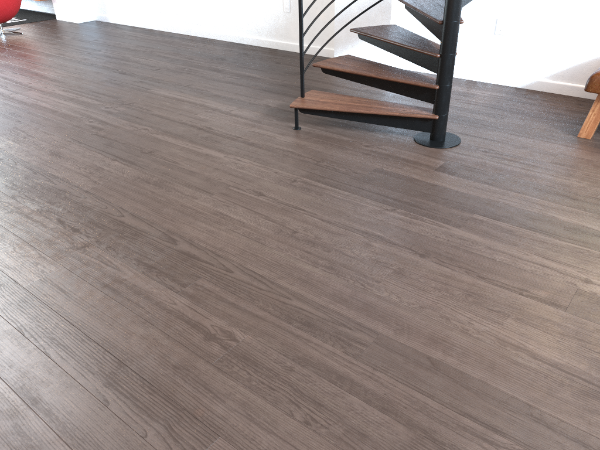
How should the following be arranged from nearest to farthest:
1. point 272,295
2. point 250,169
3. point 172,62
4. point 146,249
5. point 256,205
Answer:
point 272,295, point 146,249, point 256,205, point 250,169, point 172,62

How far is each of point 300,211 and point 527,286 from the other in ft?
3.64

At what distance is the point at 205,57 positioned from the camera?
18.4ft

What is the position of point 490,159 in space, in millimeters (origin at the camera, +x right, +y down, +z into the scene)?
(1146, -394, 3133)

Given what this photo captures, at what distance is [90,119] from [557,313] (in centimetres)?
343

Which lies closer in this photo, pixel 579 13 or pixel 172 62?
pixel 579 13

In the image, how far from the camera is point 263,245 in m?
2.38

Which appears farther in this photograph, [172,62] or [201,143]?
[172,62]

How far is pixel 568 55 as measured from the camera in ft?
13.3

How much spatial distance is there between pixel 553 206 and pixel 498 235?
0.44 meters

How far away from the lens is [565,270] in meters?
2.16

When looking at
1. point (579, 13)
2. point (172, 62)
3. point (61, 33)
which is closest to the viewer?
point (579, 13)

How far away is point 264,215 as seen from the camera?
8.60 feet

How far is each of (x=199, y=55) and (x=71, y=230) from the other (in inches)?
144

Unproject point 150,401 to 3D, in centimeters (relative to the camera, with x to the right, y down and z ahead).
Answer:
(-47, 55, 163)

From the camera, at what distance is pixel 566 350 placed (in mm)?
1774

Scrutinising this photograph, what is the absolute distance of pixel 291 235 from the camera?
2446 mm

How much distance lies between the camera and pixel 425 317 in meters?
1.93

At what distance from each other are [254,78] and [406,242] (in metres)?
2.96

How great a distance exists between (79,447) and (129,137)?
8.22ft

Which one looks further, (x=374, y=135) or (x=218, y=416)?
(x=374, y=135)

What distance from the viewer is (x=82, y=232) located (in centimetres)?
252

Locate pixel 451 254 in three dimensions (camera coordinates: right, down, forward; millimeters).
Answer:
(665, 130, 2282)
